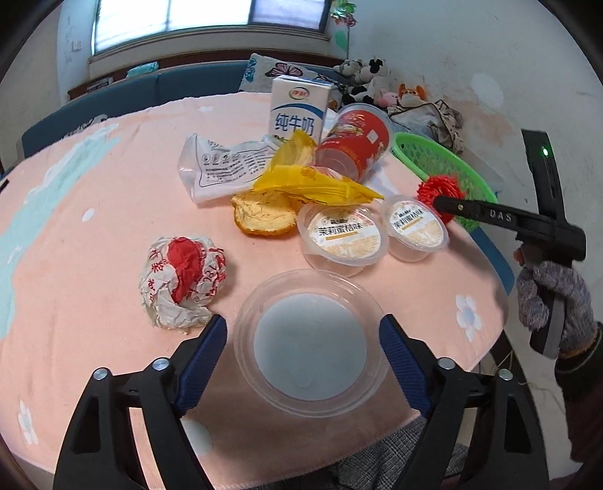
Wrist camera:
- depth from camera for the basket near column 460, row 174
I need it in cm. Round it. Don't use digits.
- Forty-four centimetres
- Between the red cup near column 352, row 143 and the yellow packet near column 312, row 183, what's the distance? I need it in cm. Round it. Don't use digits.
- Nine centimetres
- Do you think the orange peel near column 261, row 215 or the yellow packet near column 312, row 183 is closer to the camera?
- The yellow packet
